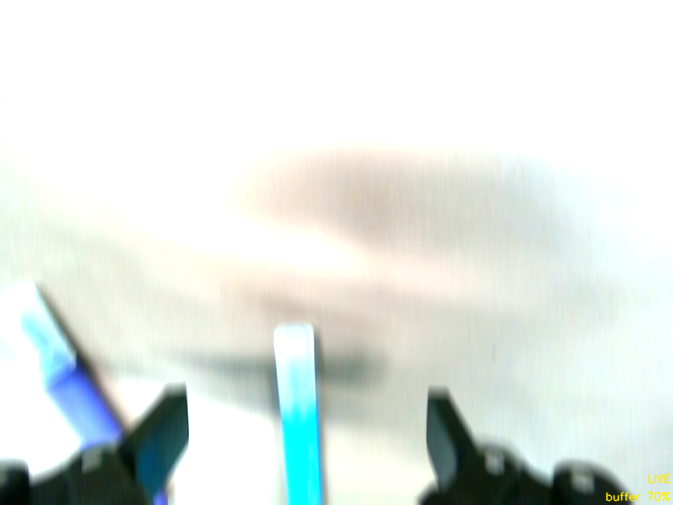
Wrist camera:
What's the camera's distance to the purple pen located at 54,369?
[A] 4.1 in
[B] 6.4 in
B
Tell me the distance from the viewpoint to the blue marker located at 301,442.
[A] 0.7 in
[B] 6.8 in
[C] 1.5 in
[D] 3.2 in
B
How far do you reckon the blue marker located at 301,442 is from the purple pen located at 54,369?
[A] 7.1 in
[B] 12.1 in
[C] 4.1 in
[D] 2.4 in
C
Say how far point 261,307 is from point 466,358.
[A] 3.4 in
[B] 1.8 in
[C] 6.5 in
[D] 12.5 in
A
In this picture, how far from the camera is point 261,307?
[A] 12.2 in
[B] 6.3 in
B
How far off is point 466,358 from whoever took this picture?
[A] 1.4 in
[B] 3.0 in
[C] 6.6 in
C
